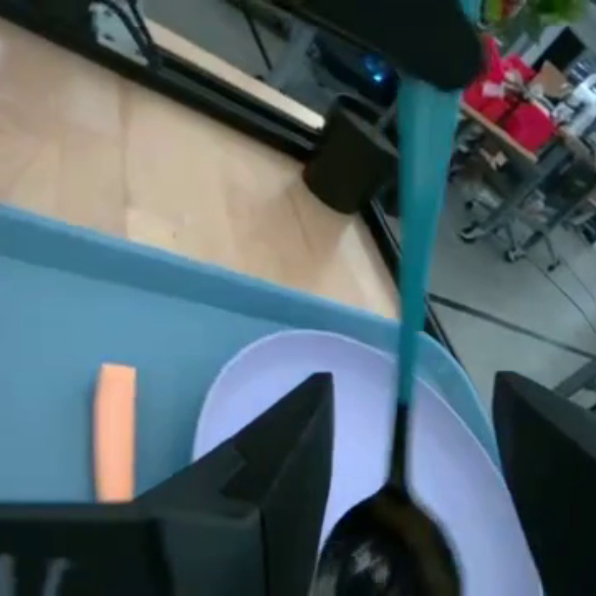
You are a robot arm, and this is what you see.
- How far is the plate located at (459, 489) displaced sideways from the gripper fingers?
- 59 mm to the right, roughly.
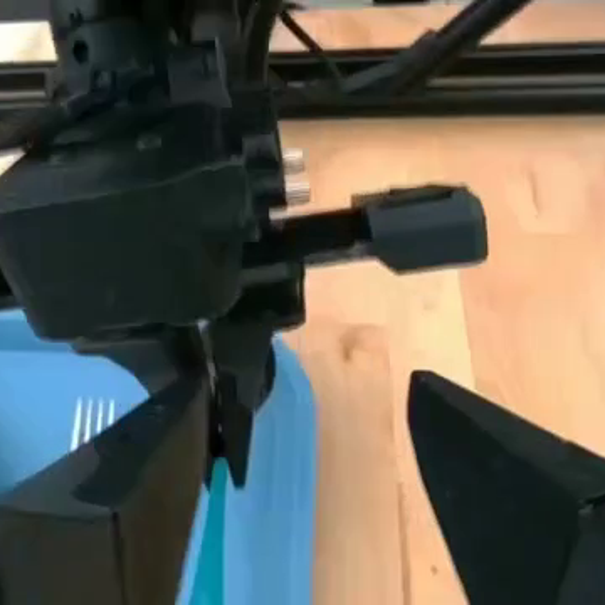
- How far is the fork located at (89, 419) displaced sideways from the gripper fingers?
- 110 mm to the left, roughly.
